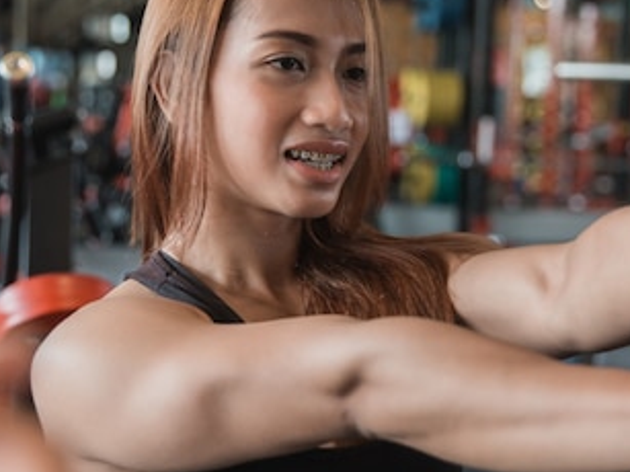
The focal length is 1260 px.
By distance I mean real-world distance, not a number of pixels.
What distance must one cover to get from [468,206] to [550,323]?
6442 mm

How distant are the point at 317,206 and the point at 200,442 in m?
0.32

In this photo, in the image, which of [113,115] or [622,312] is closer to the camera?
[622,312]

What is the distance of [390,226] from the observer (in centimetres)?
865

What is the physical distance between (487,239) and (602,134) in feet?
27.2

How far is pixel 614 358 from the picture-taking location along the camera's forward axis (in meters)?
3.34

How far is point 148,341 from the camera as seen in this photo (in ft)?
3.32

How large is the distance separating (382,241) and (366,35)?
0.82 ft

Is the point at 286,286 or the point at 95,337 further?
the point at 286,286

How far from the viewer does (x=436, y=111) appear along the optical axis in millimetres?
9963

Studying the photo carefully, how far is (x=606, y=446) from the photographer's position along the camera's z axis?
0.85m

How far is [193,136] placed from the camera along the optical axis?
1226 millimetres

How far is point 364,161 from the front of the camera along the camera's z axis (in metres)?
1.36

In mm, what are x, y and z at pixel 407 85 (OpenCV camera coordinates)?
(723, -1181, 9882)

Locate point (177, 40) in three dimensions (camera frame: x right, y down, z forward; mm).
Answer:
(-134, -190, 1226)

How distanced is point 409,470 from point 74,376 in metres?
0.31

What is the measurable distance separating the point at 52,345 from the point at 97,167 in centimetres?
573

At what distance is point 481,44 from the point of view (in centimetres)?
897

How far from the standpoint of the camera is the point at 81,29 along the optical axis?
35.6 feet

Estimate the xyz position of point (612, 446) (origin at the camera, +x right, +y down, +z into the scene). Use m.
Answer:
(0.20, 0.14, 0.84)

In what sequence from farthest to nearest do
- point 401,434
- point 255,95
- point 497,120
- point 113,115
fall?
point 497,120 > point 113,115 > point 255,95 > point 401,434

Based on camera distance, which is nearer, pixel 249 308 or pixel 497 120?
pixel 249 308

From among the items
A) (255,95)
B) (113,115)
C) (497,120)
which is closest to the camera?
(255,95)
